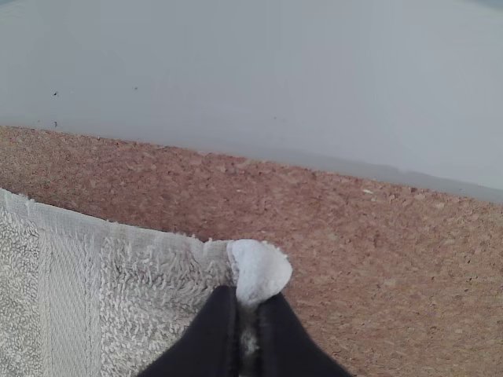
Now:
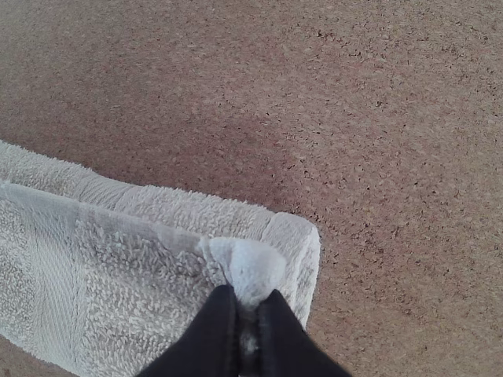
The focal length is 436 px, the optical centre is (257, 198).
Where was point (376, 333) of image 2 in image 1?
out of view
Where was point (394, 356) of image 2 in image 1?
out of view
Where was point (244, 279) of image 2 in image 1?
moved
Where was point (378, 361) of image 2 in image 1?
out of view
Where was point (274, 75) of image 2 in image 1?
out of view
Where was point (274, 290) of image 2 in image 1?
on the gripper
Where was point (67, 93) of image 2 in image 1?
out of view
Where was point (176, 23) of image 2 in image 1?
out of view
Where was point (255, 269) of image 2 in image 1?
moved
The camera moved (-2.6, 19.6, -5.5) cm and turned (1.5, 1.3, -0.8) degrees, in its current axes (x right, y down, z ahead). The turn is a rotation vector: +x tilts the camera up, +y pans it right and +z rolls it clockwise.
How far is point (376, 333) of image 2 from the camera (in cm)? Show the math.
Same point in image 1: out of view, so can't triangulate
Estimated depth ≈ 14.6 cm
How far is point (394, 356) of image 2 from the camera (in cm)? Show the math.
Same point in image 1: out of view, so can't triangulate
Estimated depth ≈ 14.4 cm
